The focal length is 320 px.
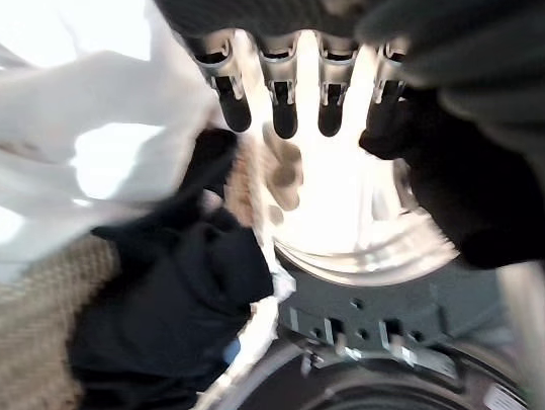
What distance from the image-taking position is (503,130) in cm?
7.1

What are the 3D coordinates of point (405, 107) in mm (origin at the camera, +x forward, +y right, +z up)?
(154, 66, 47)

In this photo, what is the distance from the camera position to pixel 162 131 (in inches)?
8.75

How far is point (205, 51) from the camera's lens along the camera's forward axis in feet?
0.340

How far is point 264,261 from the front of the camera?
21.4 cm

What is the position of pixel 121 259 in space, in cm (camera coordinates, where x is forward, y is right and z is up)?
(22.8, -10.5, -3.9)

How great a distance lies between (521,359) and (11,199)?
0.272 metres

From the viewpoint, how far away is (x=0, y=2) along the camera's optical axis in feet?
0.558

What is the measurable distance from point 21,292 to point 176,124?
0.447ft

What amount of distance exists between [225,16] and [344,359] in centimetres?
38.9

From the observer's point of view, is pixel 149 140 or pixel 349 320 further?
pixel 349 320

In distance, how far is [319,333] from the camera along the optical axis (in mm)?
380

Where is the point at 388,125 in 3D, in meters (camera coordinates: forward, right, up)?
(0.154, 0.057, 0.039)

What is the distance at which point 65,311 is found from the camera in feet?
0.679

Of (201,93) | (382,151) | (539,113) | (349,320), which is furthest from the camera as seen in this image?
(349,320)

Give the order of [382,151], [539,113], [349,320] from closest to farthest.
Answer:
[539,113], [382,151], [349,320]

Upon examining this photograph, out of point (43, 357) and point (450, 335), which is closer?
point (43, 357)

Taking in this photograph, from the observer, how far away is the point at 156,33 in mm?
214

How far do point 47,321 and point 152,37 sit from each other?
18.8cm

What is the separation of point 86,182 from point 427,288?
32.4 cm

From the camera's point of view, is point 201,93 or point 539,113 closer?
point 539,113

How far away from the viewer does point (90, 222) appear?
7.94 inches
